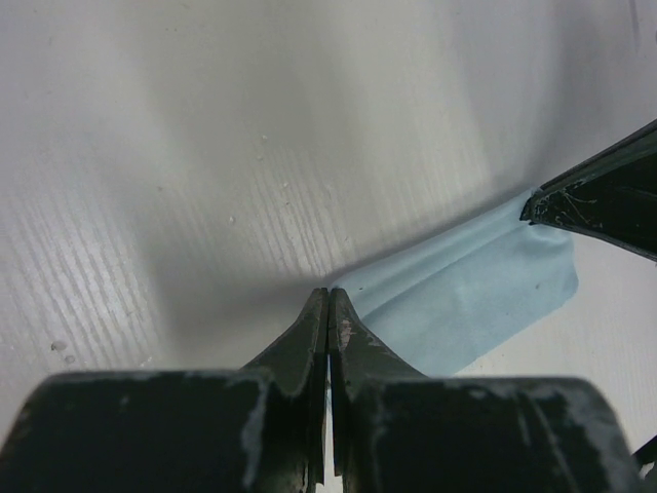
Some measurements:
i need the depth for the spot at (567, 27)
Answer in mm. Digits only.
184
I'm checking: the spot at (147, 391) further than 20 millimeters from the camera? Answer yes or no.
yes
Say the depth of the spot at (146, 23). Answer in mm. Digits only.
122
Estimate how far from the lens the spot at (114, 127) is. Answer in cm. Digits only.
12.1
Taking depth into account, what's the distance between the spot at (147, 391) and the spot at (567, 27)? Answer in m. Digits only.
0.225
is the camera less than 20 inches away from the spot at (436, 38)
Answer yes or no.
yes
